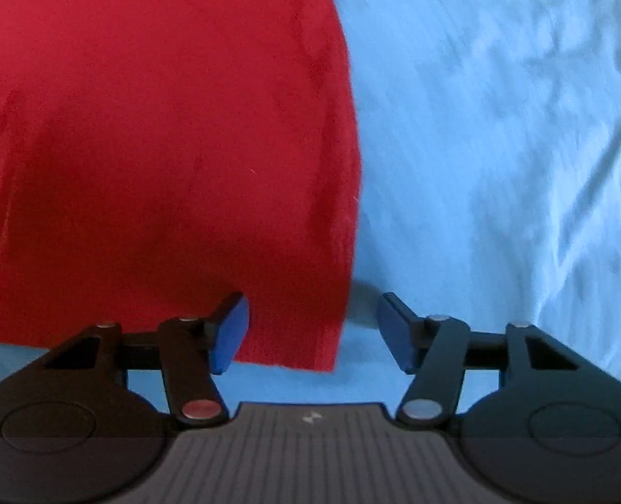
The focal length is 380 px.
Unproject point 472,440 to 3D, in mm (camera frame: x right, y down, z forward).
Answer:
(27, 32, 52)

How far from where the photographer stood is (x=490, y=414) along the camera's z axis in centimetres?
5.8

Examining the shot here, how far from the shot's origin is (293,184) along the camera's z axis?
0.157 meters

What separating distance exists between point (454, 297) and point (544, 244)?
60 mm

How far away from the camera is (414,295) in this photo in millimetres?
168

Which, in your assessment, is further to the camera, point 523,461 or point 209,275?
point 209,275

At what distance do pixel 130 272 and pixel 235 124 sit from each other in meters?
0.082

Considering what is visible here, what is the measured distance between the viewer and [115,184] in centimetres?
15.5

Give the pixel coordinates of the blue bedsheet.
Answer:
(532, 129)

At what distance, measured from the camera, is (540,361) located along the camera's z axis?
0.264 feet

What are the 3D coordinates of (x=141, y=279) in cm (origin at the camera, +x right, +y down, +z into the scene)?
(-7.5, 1.3, 15.4)

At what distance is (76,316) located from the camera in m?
0.151

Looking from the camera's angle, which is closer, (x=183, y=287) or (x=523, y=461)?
(x=523, y=461)

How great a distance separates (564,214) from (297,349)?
0.520ft

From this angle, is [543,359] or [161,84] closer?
[543,359]

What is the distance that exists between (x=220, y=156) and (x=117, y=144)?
0.052m

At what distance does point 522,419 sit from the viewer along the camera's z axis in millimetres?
54

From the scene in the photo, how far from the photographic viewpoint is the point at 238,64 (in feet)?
0.509
